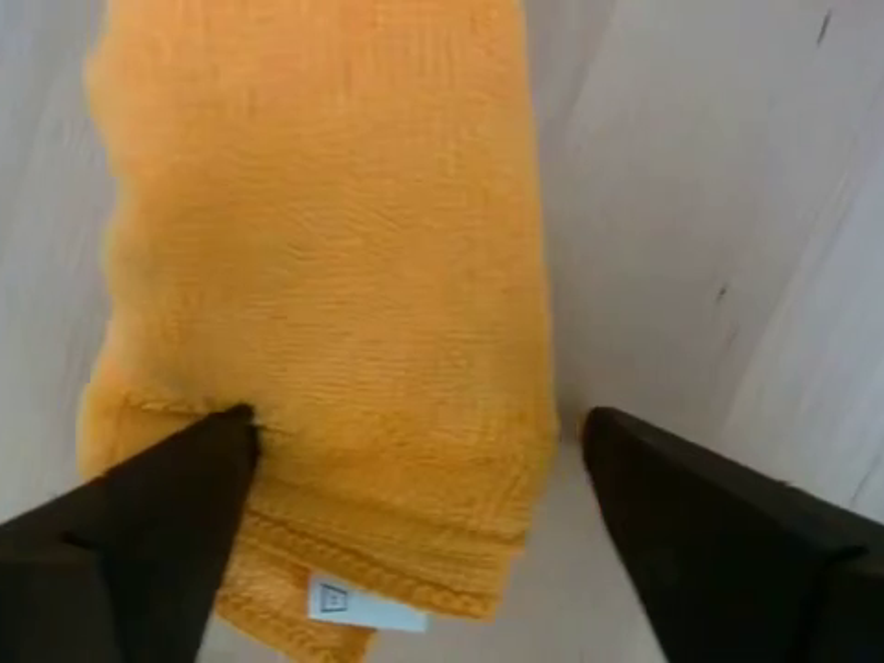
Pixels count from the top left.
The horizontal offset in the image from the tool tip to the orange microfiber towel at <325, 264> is 16 mm left.
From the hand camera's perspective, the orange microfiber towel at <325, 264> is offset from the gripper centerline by 32 mm up.
